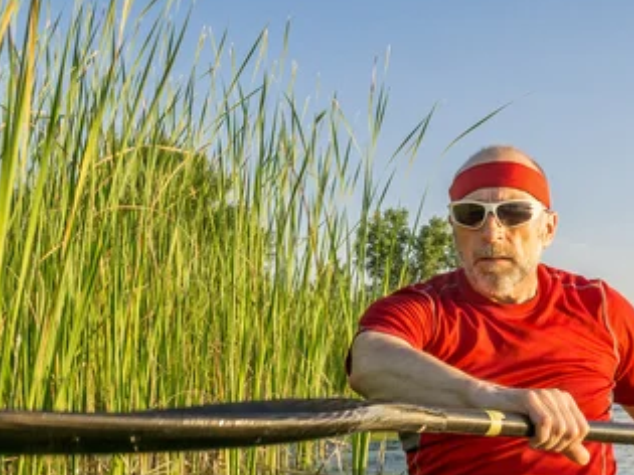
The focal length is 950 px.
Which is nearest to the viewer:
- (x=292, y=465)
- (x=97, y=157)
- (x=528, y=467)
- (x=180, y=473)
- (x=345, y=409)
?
(x=345, y=409)

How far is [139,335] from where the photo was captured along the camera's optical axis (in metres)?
4.32

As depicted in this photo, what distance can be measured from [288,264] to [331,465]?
121 inches

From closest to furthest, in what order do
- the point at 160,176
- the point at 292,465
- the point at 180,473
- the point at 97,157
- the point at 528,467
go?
1. the point at 528,467
2. the point at 97,157
3. the point at 160,176
4. the point at 180,473
5. the point at 292,465

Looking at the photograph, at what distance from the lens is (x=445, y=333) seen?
10.5 ft

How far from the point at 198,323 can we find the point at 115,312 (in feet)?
3.60

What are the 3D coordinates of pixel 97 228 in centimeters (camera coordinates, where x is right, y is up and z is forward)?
(-76, 3, 344)

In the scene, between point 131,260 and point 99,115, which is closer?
point 99,115

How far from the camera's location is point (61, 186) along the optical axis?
128 inches

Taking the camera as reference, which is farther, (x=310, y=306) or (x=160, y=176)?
(x=310, y=306)

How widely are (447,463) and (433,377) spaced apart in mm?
458

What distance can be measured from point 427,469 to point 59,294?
1268mm

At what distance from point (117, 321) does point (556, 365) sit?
180 cm

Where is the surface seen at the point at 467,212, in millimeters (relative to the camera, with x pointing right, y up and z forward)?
(530, 89, 3320)

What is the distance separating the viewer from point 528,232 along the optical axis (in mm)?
3280

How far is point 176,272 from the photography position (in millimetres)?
4741

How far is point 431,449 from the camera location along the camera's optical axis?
304 cm

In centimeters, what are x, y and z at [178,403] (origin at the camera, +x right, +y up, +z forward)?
(-68, -82, 473)

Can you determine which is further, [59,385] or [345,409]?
[59,385]

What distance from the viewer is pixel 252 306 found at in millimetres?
5143

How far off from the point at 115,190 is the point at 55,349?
726mm

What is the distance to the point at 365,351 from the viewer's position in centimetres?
296

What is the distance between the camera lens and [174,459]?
514 cm
